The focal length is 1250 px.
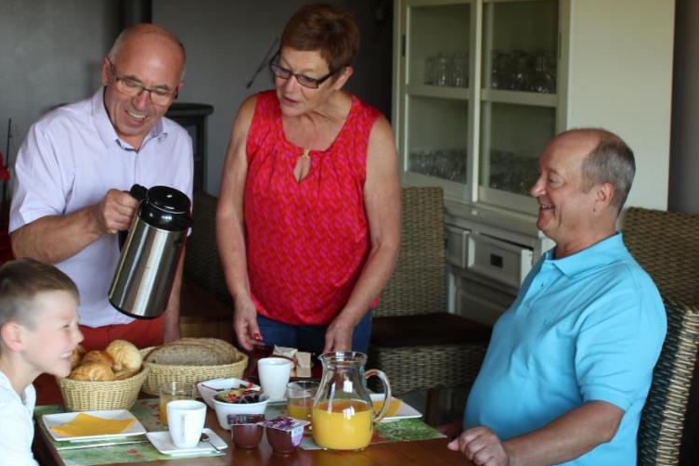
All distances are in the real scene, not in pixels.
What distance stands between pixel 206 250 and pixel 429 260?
81cm

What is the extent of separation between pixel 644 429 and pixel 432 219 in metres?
2.00

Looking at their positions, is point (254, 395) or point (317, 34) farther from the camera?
point (317, 34)

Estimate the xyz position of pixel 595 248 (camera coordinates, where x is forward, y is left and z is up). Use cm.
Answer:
(232, -45, -3)

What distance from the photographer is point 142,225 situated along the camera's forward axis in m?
2.26

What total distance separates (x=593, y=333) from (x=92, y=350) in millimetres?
1026

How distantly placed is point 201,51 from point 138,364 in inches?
143

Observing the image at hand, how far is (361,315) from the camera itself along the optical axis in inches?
109

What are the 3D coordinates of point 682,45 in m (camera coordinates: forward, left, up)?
(3.97, -1.04, 0.59)

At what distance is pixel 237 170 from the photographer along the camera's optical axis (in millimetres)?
2848

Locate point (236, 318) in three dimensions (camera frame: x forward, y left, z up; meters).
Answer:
(2.81, 0.26, -0.19)

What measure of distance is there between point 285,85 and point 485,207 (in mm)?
1867

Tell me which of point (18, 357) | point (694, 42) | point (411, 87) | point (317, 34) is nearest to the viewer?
point (18, 357)

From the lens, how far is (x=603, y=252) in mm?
2316

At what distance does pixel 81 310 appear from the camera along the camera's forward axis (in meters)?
2.63

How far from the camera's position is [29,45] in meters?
5.43

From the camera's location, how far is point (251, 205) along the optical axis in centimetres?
284

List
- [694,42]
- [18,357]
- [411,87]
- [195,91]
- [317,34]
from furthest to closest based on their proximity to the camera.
[195,91]
[411,87]
[694,42]
[317,34]
[18,357]

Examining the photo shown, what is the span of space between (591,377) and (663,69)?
1954 mm

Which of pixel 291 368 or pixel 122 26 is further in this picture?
pixel 122 26

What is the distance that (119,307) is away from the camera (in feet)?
7.72

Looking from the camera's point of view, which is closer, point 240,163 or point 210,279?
point 240,163

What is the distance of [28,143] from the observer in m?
2.55
